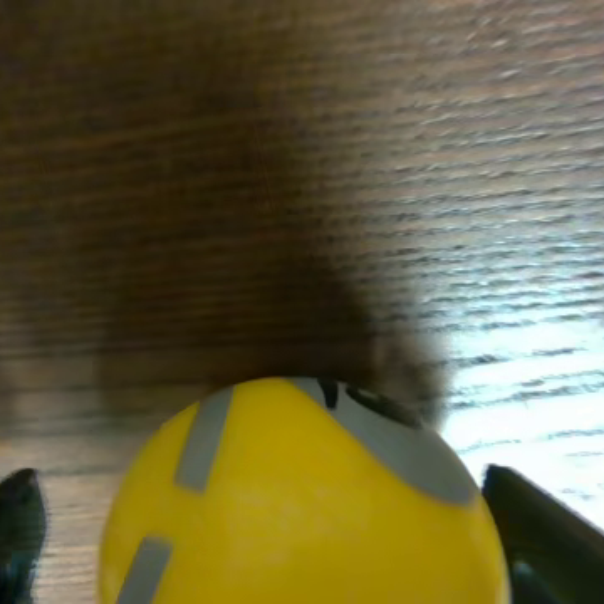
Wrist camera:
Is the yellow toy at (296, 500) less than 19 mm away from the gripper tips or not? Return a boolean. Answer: false
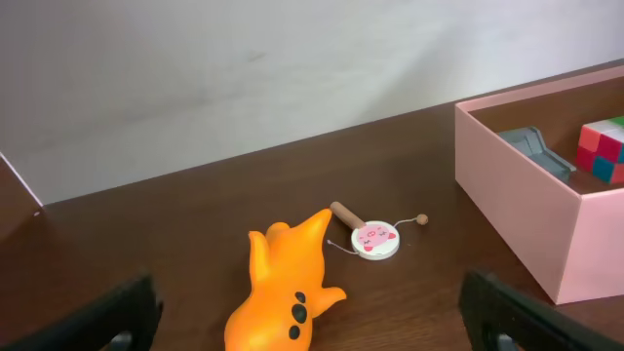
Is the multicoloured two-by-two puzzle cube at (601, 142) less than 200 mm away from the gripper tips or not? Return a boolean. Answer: false
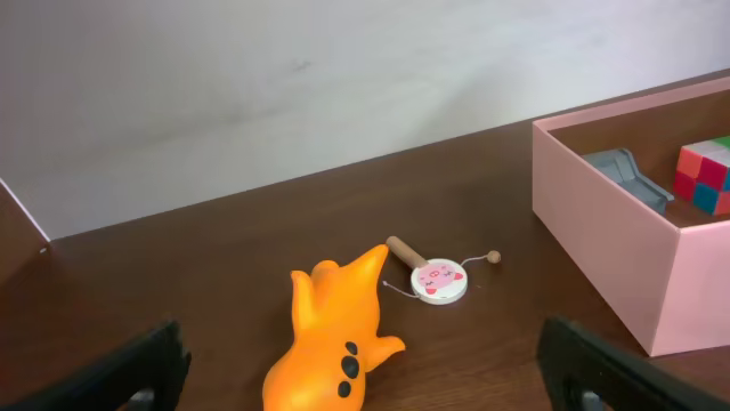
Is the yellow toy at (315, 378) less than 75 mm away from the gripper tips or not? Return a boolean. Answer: false
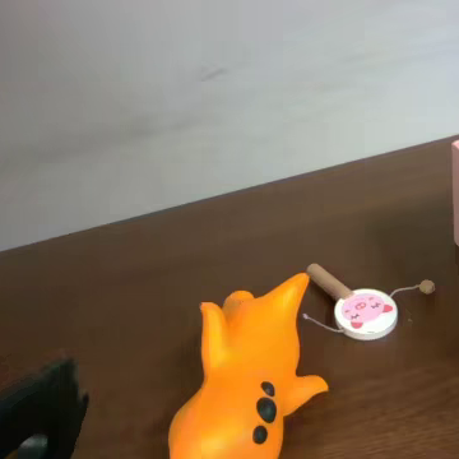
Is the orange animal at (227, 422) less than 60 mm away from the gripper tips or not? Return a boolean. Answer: false
